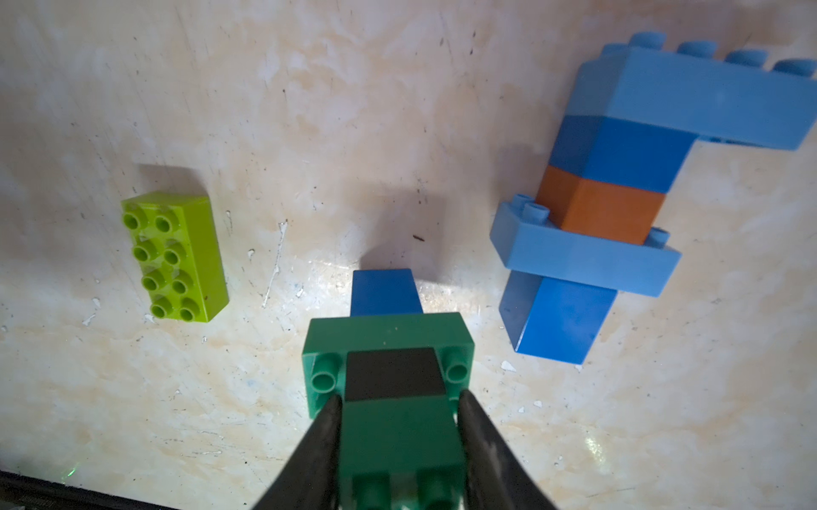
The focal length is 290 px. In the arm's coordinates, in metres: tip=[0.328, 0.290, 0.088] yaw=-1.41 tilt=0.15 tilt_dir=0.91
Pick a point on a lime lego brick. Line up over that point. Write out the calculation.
Lime lego brick: at (168, 222)
Going straight down, the gripper lands at: (400, 408)
Error right in the picture ≈ -0.115 m
Error up in the picture ≈ 0.043 m
Picture right, in the arm's axes = (cos(yaw), sin(yaw)) = (cos(-1.41), sin(-1.41)) = (0.160, -0.987)
Picture up, in the arm's axes = (-sin(yaw), cos(yaw)) = (0.987, 0.160)
Move = error right · picture right + error up · picture up = -0.115 · (0.160, -0.987) + 0.043 · (0.987, 0.160) = (0.024, 0.120) m
Target = tip + move = (0.328, 0.290) + (0.024, 0.120) = (0.352, 0.410) m
Length of the move = √(0.024² + 0.120²) = 0.122 m
Lined up already (within 0.02 m)? 0.122 ≥ 0.02, so no
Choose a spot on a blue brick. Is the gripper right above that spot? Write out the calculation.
Blue brick: at (554, 312)
Going straight down, the gripper lands at: (400, 408)
Error right in the picture ≈ 0.063 m
Error up in the picture ≈ 0.012 m
Picture right, in the arm's axes = (cos(yaw), sin(yaw)) = (cos(-1.41), sin(-1.41)) = (0.160, -0.987)
Picture up, in the arm's axes = (-sin(yaw), cos(yaw)) = (0.987, 0.160)
Move = error right · picture right + error up · picture up = 0.063 · (0.160, -0.987) + 0.012 · (0.987, 0.160) = (0.022, -0.060) m
Target = tip + move = (0.328, 0.290) + (0.022, -0.060) = (0.350, 0.230) m
Length of the move = √(0.022² + (-0.060)²) = 0.064 m
Lined up (within 0.02 m)? 0.064 ≥ 0.02, so no
